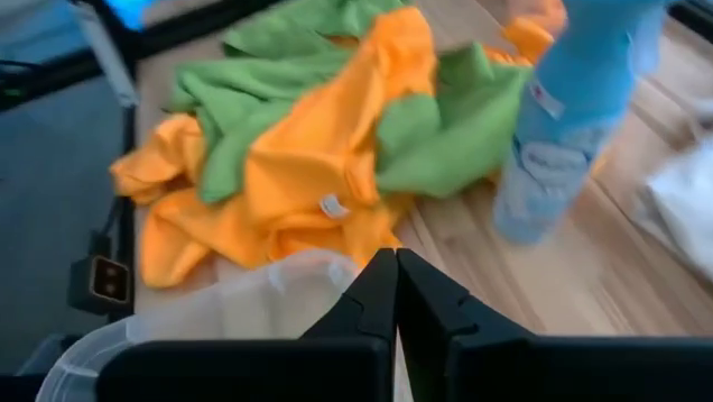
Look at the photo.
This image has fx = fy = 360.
depth reading for the point at 256,52 - 0.534 meters
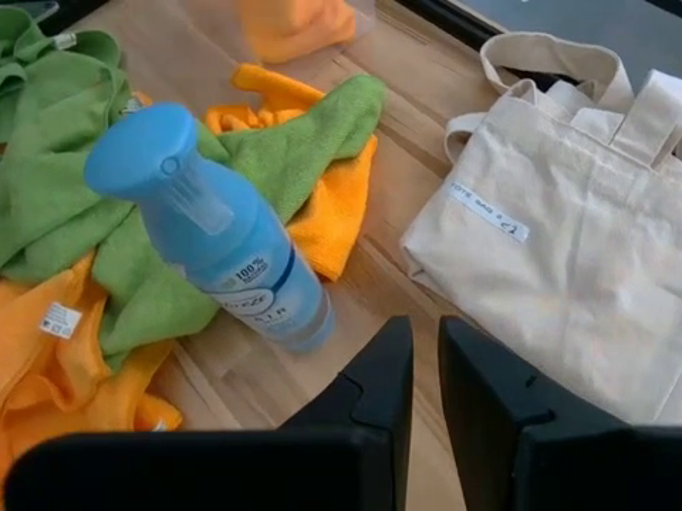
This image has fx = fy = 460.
depth reading for the point at 252,189 - 0.229 meters
